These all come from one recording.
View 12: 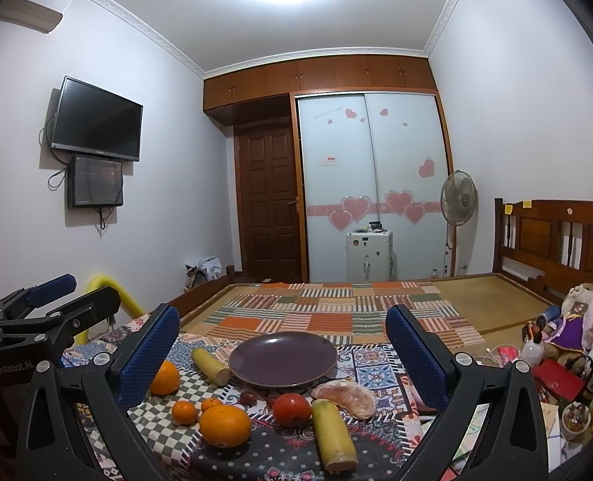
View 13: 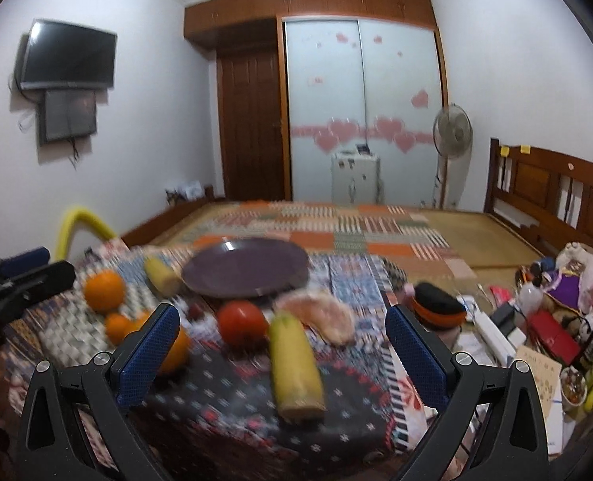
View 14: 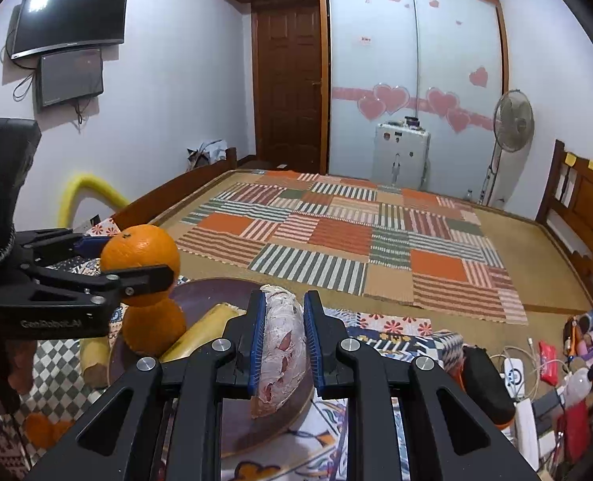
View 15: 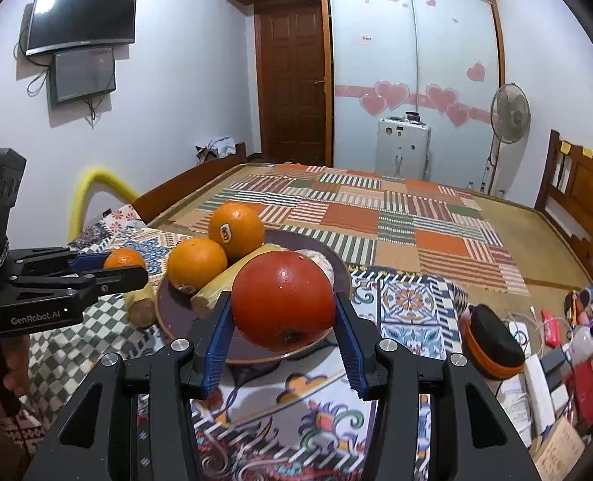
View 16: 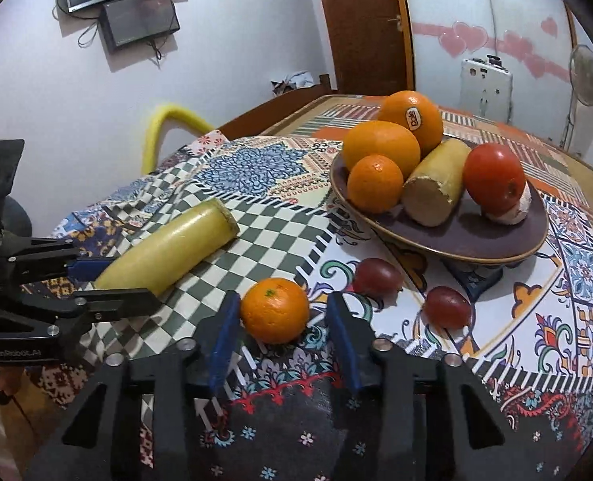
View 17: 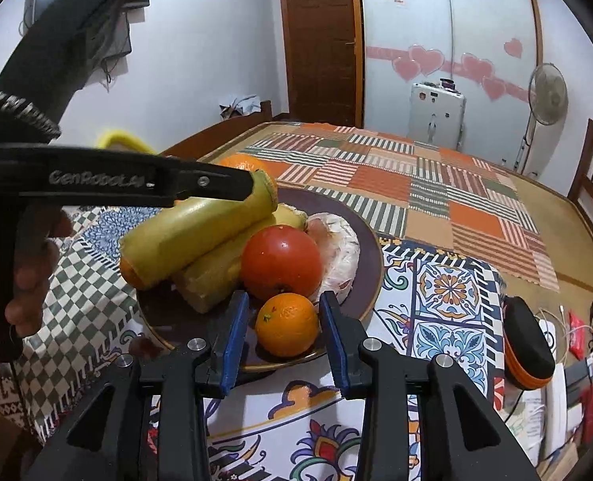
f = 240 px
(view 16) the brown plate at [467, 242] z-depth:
0.13 m
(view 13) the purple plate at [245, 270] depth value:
0.37 m
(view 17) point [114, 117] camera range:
0.94 m
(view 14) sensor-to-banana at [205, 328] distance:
0.19 m
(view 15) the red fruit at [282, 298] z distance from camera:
0.10 m
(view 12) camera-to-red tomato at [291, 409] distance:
0.25 m
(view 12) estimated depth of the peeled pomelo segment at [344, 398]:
0.30 m
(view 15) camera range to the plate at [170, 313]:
0.20 m
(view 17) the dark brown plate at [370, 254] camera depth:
0.18 m
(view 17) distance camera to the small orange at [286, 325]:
0.11 m
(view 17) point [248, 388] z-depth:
0.13 m
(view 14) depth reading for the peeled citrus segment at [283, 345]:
0.10 m
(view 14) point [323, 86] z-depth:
1.65 m
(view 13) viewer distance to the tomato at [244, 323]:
0.21 m
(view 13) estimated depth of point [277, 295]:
0.32 m
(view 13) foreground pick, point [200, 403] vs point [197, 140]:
point [200, 403]
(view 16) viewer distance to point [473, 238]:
0.13 m
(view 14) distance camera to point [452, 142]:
1.57 m
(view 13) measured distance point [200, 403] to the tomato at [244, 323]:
0.09 m
